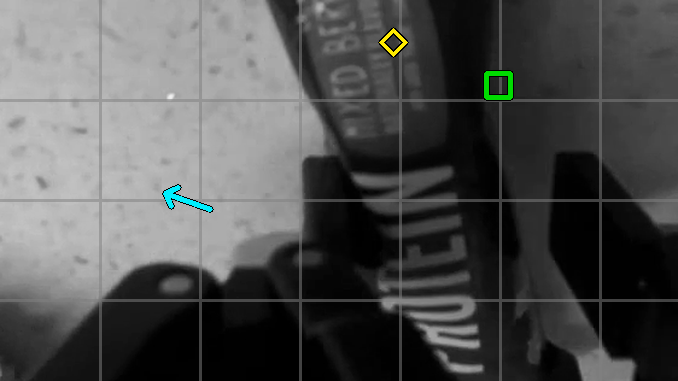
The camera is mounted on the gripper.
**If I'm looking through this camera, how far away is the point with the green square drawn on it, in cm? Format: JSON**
{"result_cm": 16.8}

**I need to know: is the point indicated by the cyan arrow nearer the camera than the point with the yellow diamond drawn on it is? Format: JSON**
{"result": false}

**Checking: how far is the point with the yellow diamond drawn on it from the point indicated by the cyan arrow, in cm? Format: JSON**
{"result_cm": 6.5}

